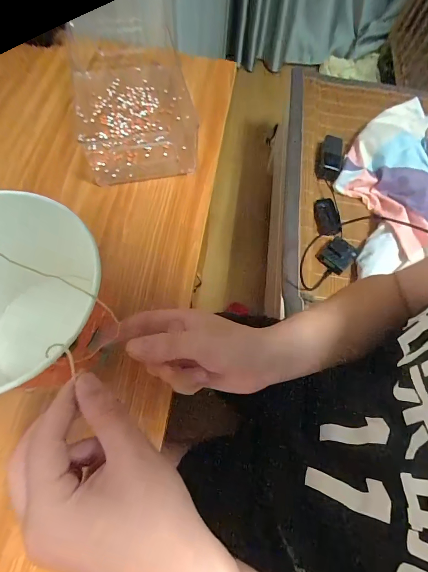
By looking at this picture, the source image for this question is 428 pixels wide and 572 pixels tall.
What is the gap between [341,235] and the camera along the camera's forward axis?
81.1cm

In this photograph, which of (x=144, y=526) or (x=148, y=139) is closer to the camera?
(x=144, y=526)

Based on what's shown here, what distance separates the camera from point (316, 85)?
1.021 m

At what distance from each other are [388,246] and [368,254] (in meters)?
0.052

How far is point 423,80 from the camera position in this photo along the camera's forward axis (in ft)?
3.669

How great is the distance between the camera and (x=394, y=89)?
1.122 m

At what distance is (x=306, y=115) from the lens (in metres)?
1.093

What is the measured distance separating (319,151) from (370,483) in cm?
93.0

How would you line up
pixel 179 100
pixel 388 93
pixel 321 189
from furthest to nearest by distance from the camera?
pixel 388 93 → pixel 321 189 → pixel 179 100

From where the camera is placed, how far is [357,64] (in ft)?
5.413

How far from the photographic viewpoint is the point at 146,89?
0.510m

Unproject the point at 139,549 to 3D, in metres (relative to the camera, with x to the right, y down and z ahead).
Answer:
(-0.037, 0.130, 0.149)

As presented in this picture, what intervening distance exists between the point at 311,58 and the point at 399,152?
1454mm

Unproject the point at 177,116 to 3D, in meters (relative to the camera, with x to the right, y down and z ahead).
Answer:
(-0.060, -0.275, 0.490)

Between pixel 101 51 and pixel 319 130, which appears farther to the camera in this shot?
pixel 319 130

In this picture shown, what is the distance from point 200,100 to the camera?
2.306 ft

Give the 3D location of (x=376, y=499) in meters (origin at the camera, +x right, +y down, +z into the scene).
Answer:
(0.124, 0.163, 0.230)

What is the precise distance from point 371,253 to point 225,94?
518 mm

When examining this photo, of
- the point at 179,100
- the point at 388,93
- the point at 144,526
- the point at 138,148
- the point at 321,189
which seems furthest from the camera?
the point at 388,93

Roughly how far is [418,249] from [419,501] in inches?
27.36

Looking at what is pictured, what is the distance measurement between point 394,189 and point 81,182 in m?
0.825

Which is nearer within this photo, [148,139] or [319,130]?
[148,139]

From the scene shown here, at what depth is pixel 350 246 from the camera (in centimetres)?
79.2
